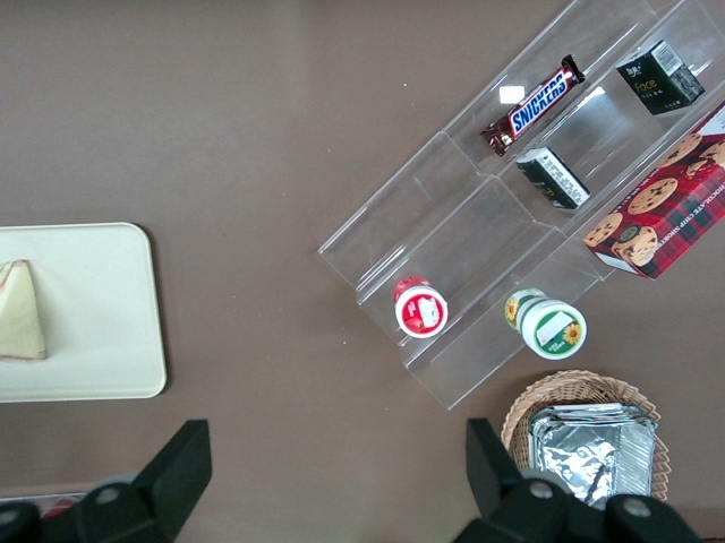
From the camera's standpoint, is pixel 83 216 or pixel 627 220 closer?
pixel 627 220

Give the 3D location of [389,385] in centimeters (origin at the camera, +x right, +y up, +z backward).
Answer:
(2.8, -16.9, -64.7)

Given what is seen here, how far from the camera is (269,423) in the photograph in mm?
664

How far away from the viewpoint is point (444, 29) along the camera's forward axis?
0.56m

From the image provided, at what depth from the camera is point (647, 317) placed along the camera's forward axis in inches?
24.46

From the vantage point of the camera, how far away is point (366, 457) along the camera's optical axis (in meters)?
0.67

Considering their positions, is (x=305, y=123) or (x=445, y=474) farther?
(x=445, y=474)

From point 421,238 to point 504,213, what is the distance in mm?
116

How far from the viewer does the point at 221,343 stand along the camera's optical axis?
2.116ft

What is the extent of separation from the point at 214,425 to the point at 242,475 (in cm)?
9.0

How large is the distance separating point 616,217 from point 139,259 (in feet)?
1.95

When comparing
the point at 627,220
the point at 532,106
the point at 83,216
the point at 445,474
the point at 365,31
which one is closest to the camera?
the point at 627,220

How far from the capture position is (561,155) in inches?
22.79

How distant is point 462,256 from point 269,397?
1.133 feet

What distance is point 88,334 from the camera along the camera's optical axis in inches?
25.53

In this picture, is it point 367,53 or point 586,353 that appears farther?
point 586,353

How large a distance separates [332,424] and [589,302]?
402 mm

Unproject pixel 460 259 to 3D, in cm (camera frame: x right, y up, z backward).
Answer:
(12.4, 1.2, -61.3)

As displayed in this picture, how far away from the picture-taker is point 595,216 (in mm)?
529

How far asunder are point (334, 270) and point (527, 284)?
257 mm

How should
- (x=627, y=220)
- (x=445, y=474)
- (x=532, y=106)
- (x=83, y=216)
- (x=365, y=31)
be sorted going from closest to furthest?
(x=627, y=220) < (x=532, y=106) < (x=365, y=31) < (x=83, y=216) < (x=445, y=474)

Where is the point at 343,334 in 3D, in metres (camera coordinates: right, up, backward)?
(-0.036, -0.094, -0.635)

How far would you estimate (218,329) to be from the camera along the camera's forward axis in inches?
25.23
